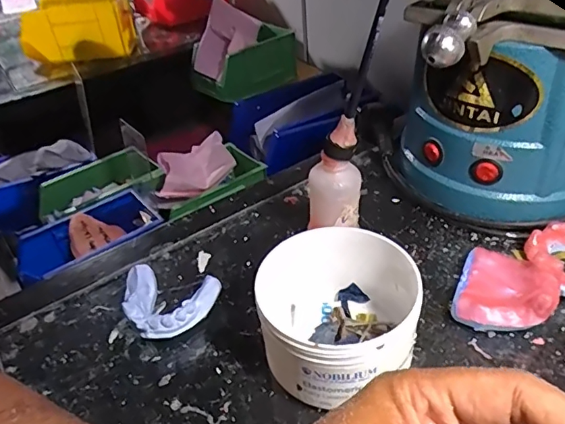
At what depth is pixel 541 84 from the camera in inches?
12.29

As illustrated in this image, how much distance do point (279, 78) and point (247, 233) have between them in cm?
48.6

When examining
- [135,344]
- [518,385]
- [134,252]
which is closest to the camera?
[518,385]

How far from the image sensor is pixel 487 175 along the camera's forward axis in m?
0.354

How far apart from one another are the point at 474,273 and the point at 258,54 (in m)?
0.557

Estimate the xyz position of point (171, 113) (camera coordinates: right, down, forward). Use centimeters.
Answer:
(-23.6, -21.0, 104.6)

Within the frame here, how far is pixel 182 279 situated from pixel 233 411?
12.0 centimetres

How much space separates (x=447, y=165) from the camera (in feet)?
1.232

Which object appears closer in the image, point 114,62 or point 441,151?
point 441,151

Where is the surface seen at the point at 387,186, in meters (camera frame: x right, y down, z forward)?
(0.095, -0.024, 0.437)

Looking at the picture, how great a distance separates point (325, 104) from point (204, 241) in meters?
0.422

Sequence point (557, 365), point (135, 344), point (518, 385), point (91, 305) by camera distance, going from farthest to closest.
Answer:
1. point (91, 305)
2. point (135, 344)
3. point (557, 365)
4. point (518, 385)

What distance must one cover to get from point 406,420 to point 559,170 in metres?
0.254

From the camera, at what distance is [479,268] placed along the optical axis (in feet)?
1.092

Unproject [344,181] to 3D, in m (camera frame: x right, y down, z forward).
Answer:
(0.042, -0.021, 0.328)

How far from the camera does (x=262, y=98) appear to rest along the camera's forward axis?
767 mm

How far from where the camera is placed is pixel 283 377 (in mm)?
271

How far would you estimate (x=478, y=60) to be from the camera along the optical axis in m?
0.302

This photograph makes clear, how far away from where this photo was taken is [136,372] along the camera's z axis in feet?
1.007

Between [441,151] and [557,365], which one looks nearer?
[557,365]

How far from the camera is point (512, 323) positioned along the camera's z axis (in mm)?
291

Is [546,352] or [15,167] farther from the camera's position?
[15,167]

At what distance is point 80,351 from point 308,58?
2.365 ft
